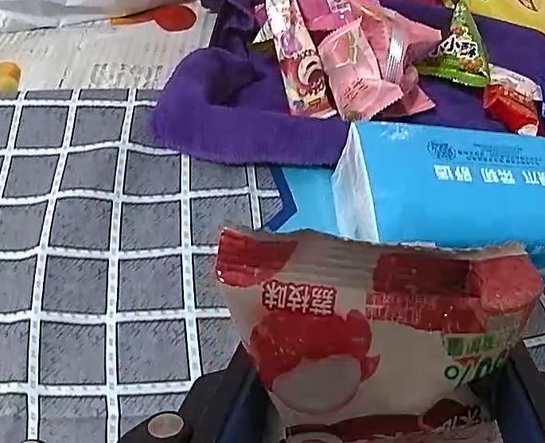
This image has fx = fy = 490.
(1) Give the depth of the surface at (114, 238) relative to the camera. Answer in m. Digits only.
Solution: 0.272
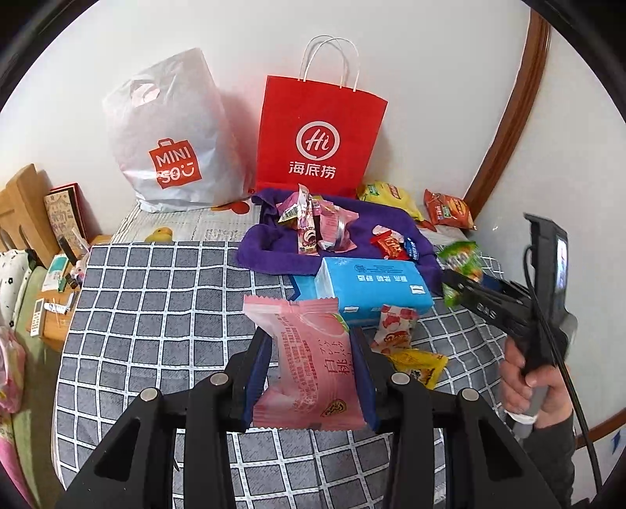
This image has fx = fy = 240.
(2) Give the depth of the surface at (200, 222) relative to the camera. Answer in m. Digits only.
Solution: 0.420
